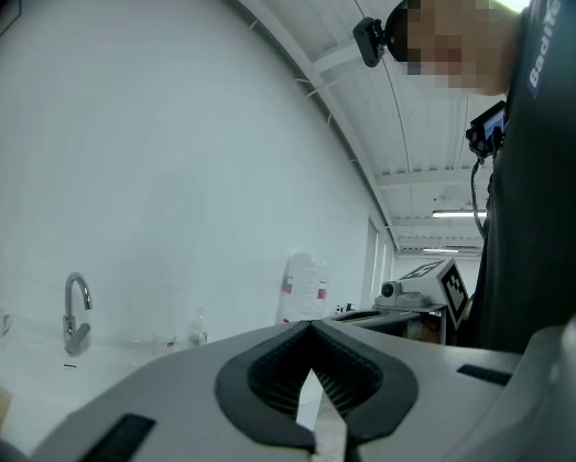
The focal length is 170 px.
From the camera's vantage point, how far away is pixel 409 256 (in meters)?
4.455

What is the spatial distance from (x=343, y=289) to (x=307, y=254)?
1.067 m

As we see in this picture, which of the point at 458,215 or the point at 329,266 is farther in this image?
the point at 458,215

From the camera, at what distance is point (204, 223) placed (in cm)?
70.3

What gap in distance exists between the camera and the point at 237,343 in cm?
7.5

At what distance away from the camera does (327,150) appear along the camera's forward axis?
164.8 cm

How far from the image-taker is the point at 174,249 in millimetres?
600

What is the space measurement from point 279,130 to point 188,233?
0.904 metres

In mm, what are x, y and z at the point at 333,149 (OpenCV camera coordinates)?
(497, -942, 1763)

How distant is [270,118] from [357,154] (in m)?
1.492

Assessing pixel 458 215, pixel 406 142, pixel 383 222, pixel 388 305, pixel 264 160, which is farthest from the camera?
pixel 383 222

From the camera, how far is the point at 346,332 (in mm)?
82

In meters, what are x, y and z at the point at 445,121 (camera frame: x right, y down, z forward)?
(1.792, -1.348, 1.264)

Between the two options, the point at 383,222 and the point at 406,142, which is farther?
the point at 383,222

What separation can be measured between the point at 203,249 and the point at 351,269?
6.039 feet

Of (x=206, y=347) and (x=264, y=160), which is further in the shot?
(x=264, y=160)

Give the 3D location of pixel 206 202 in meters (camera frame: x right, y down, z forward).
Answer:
(-0.365, -0.130, 0.716)

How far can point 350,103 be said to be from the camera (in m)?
1.565

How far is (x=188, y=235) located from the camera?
0.649 metres

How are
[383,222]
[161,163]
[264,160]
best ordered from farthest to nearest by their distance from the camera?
[383,222], [264,160], [161,163]

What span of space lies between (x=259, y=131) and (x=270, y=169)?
24.4cm

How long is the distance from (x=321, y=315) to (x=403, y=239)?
4.769 m

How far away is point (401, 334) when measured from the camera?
0.410 ft
